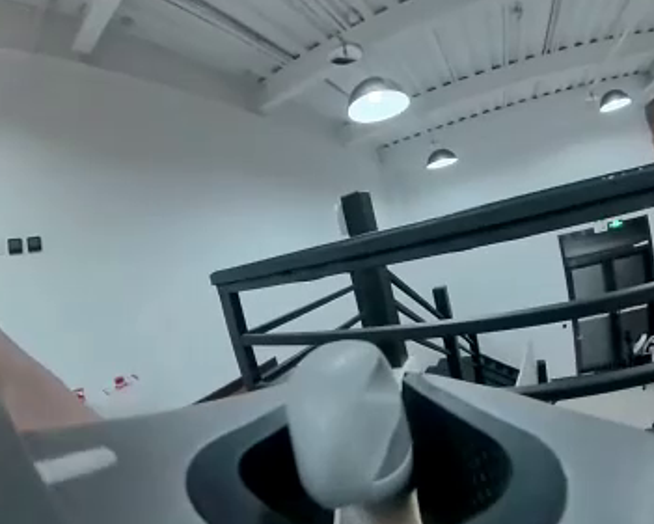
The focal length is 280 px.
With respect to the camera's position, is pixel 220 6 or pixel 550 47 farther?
pixel 550 47

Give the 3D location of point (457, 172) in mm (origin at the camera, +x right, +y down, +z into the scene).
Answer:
(2403, -1673, 4673)

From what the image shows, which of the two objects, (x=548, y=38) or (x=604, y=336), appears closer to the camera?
(x=548, y=38)

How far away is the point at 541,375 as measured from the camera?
370.0cm

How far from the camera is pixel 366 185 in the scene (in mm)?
4731

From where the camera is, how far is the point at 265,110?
2.916 meters

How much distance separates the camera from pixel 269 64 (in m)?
2.565

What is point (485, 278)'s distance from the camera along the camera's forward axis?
4602 millimetres

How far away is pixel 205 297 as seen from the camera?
90.34 inches

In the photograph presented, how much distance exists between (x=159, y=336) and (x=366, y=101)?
228.8cm

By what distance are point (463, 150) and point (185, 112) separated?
4.525m

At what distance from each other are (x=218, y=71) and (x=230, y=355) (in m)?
2.684

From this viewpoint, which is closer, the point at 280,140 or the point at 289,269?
the point at 289,269

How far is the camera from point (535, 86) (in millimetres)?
3276

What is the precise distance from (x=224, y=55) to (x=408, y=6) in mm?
1770

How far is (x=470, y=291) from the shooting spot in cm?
476.6

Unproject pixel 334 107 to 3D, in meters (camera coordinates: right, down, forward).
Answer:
(0.046, -2.219, 3.710)

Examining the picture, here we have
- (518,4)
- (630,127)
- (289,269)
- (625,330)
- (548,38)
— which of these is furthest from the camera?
(625,330)

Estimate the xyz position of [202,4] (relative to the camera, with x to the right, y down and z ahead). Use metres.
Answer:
(-1.064, -1.913, 1.625)

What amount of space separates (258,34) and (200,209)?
165.0cm

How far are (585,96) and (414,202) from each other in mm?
3852

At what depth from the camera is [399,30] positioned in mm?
1881

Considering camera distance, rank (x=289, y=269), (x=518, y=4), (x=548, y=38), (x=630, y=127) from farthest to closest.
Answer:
(x=630, y=127)
(x=548, y=38)
(x=518, y=4)
(x=289, y=269)
